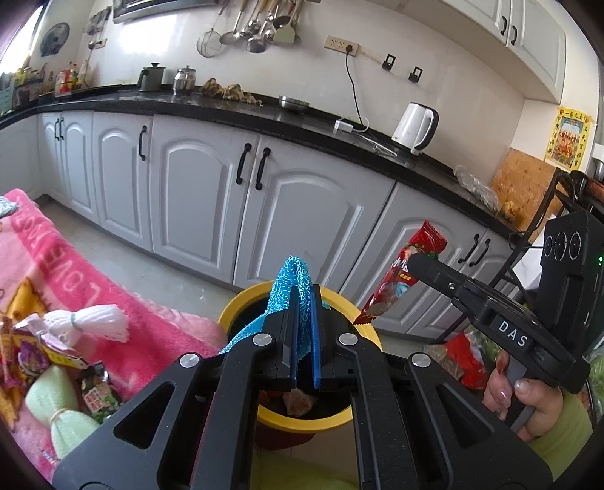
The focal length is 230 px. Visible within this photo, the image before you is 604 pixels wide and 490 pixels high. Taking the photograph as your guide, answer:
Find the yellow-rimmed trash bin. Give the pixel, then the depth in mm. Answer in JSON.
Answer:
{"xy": [298, 420], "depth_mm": 227}

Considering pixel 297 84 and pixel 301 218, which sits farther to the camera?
pixel 297 84

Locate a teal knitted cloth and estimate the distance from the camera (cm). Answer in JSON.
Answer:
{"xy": [293, 281], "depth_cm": 12.2}

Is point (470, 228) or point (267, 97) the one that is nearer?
point (470, 228)

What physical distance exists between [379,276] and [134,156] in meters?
0.991

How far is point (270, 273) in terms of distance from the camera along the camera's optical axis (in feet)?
2.738

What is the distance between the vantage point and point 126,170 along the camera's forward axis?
2.244 feet

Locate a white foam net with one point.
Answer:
[91,324]

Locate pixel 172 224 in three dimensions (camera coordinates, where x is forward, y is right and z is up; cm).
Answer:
(78.5, -49.0, 5.8)

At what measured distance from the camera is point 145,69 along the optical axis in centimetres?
77.5

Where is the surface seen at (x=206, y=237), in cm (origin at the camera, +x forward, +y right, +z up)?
(79.2, -34.4, 0.8)

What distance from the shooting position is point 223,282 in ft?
3.061

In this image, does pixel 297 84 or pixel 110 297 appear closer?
pixel 110 297

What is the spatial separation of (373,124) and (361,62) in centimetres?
32.8

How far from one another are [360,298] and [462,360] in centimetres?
54.4

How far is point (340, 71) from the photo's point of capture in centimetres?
88.0

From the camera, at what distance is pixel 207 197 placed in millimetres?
703

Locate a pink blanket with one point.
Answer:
[49, 264]

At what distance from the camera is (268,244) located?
768mm

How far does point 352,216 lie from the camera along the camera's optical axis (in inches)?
26.34

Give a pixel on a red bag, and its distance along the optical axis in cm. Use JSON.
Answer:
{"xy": [464, 358], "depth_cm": 69.5}

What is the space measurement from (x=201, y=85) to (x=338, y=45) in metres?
0.739
